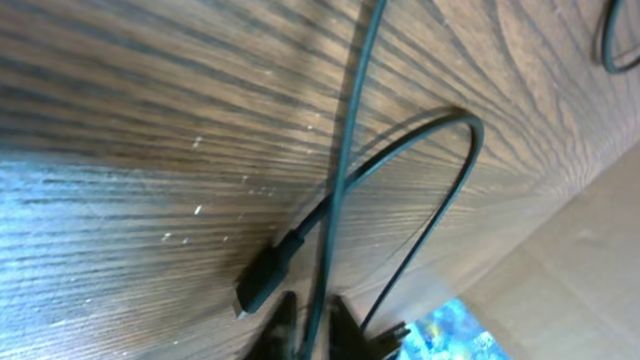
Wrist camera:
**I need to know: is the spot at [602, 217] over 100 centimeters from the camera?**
No

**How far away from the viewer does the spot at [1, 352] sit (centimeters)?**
The z-distance from the camera to the spot at [1, 352] is 8.6 centimeters.

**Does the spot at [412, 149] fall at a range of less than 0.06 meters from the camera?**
No

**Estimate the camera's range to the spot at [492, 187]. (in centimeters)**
The spot at [492, 187] appears at a camera distance of 25.9 centimeters.

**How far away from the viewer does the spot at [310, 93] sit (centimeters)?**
The estimated depth of the spot at [310, 93] from the camera is 8.4 centimeters.

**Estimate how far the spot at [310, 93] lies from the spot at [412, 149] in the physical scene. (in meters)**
Straight-line distance, the spot at [412, 149] to the spot at [310, 93]: 0.066 meters.

